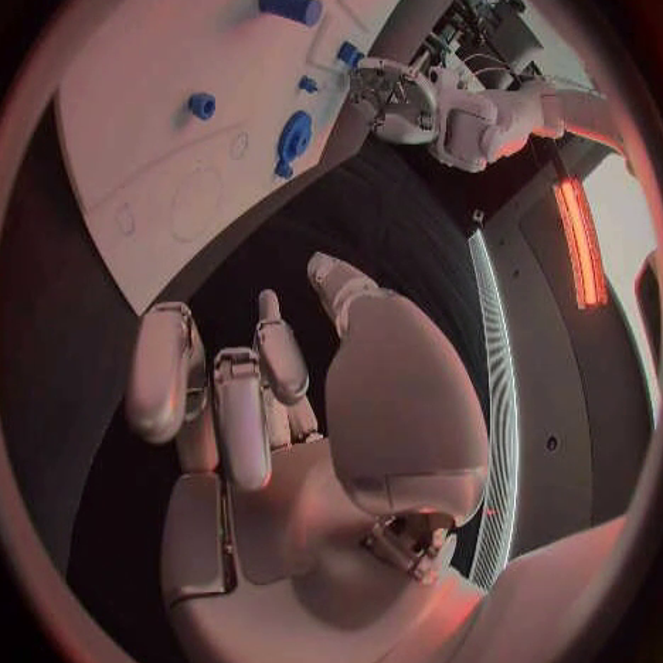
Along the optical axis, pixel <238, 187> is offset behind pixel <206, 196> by 1.5 in.
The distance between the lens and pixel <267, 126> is 6.0 in.
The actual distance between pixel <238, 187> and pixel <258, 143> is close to 1.8 in.
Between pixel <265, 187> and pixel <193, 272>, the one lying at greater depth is pixel <265, 187>.
